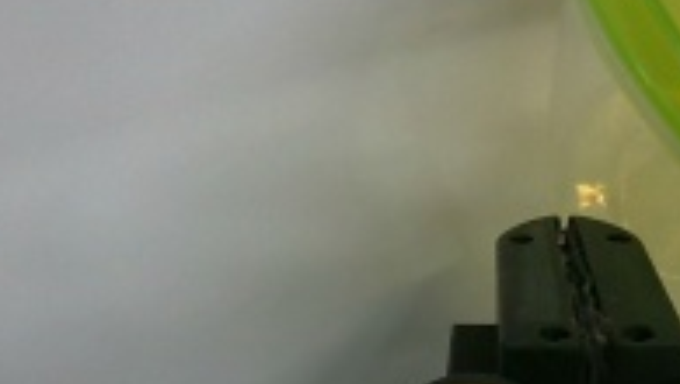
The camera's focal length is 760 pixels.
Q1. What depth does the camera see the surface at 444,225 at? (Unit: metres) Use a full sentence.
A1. Seen from the camera, the surface at 444,225 lies at a depth of 0.129 metres.

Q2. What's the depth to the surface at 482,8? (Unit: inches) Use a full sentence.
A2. Relative to the camera, the surface at 482,8 sits at a depth of 6.1 inches.

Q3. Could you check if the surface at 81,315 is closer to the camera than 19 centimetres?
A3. yes

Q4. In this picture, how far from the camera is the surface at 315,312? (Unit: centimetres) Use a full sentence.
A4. The camera is separated from the surface at 315,312 by 12.0 centimetres.

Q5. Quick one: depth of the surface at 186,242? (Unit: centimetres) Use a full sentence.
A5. Along the camera's viewing axis, the surface at 186,242 is 12.6 centimetres out.

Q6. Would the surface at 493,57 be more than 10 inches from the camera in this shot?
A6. no

